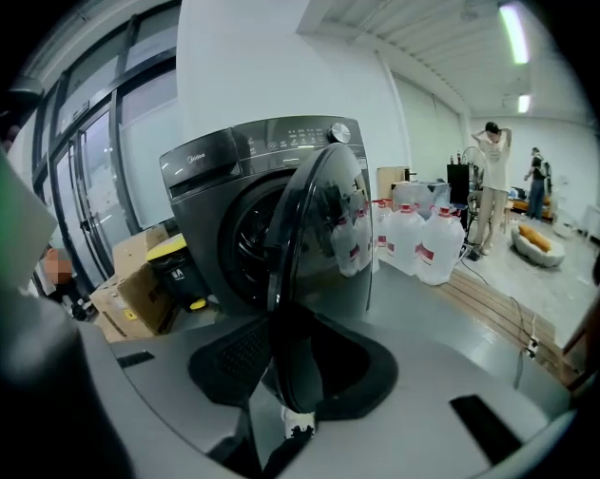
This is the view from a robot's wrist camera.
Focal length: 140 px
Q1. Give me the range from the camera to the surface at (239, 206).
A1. 12.8 in

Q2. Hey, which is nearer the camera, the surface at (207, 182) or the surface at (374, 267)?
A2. the surface at (207, 182)

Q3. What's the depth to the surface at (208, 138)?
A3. 10.0 in

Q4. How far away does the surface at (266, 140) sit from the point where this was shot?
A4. 11.5 in

